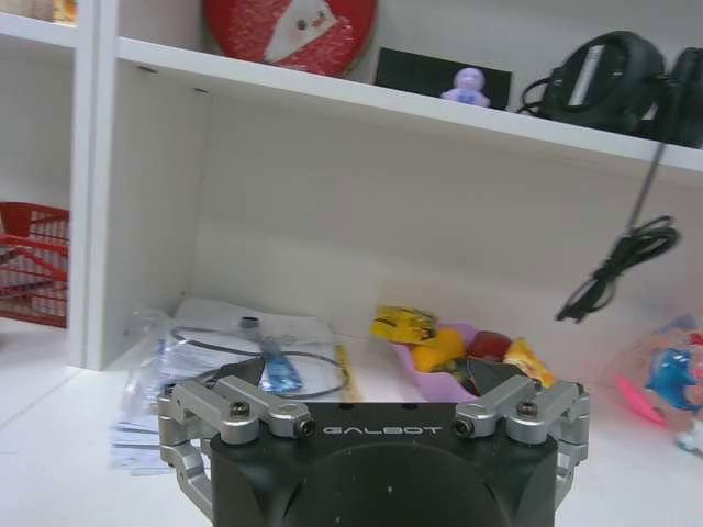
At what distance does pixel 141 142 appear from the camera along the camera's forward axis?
0.454 meters

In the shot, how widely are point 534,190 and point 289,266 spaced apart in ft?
1.240

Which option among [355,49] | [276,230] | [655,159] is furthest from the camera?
[276,230]

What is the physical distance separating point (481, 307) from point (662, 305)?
0.901ft

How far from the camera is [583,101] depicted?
40.6 centimetres

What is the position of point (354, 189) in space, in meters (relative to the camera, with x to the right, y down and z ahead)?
(0.013, -0.115, 0.625)

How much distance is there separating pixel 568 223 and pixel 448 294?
0.662 feet

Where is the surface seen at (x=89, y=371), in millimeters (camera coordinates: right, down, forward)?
(-275, 112, 458)

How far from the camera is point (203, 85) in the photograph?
47.9cm

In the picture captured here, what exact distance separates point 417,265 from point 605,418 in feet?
1.083

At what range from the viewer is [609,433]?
543mm

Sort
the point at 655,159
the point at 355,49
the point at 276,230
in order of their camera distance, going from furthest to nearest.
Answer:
1. the point at 276,230
2. the point at 355,49
3. the point at 655,159

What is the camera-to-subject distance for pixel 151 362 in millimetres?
456

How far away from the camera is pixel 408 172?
614 mm

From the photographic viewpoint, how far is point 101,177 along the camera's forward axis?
1.352 ft

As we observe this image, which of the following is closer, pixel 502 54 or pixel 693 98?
pixel 693 98

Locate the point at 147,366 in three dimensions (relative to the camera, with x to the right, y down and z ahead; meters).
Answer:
(-0.211, 0.105, 0.454)

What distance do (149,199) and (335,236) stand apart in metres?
0.262

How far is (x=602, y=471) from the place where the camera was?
1.515ft

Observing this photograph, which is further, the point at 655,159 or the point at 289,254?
the point at 289,254

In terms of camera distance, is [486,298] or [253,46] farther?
[486,298]

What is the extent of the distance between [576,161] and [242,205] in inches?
18.28

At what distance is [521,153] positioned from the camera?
568 mm
